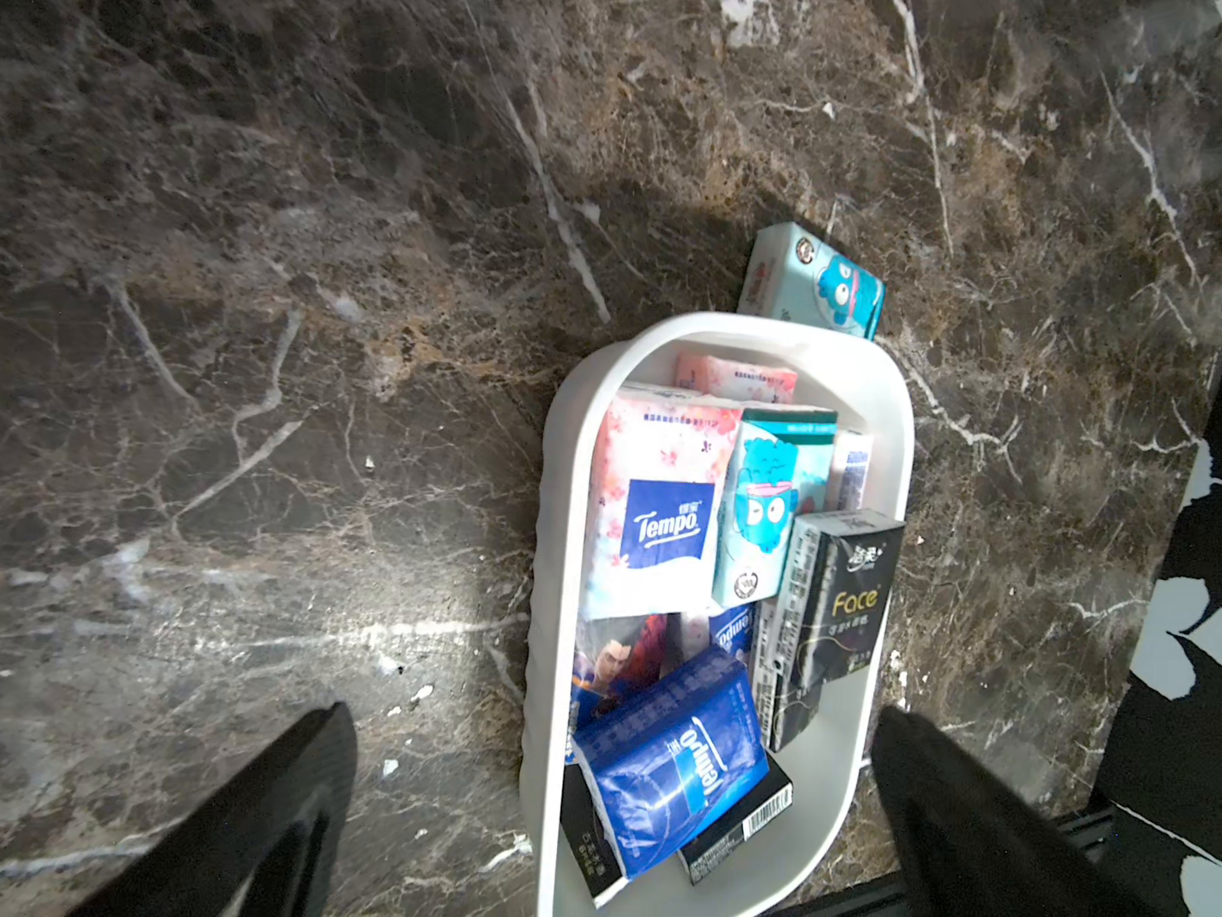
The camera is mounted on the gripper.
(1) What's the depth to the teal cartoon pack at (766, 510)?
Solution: Depth: 19.4 cm.
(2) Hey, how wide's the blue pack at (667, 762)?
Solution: Somewhere near 7.0 cm.
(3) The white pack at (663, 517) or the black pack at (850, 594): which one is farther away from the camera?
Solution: Looks like the black pack.
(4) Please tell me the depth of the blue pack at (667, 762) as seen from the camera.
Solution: Looks like 19.5 cm.
